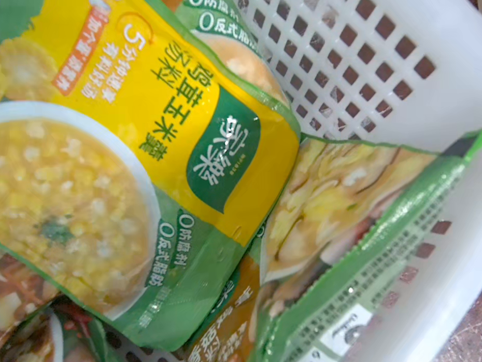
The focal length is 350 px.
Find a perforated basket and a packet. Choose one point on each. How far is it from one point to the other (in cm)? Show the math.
Perforated basket: pixel (391, 63), depth ≈ 13.9 cm
Packet: pixel (121, 175), depth ≈ 13.1 cm
Offset across the image ≈ 11.2 cm
Depth offset = 13.9 − 13.1 = 0.8 cm
Straight-line distance = √(offset across the image² + depth offset²) = √(11.2² + 0.8²) = 11.2 cm
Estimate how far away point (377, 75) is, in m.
0.147
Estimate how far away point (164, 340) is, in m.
0.156
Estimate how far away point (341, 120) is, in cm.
18.1
